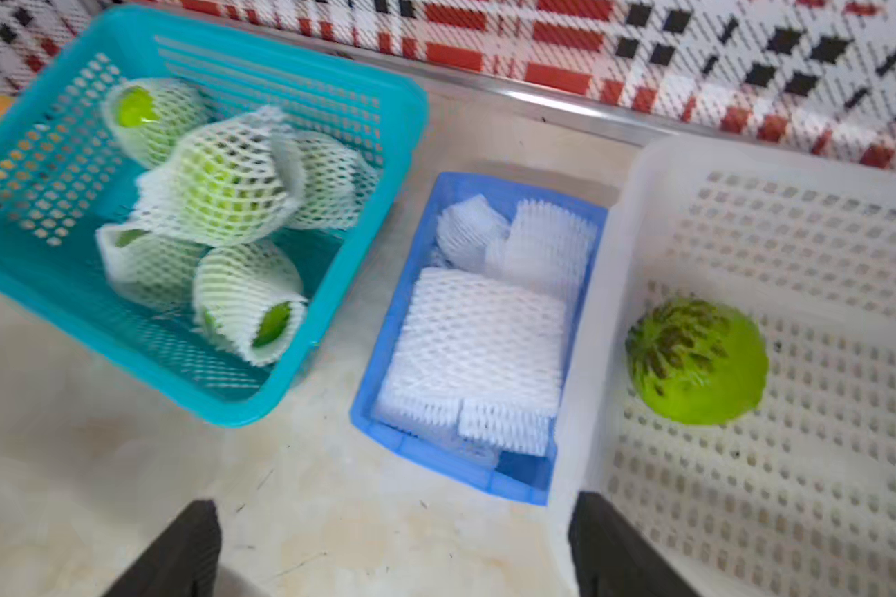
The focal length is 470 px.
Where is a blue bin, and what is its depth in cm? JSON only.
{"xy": [41, 183], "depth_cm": 43.0}
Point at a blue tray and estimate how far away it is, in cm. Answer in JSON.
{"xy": [493, 479], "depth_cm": 27.3}
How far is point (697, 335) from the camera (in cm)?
27.1
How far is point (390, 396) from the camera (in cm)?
31.6
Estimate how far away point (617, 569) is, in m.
0.08
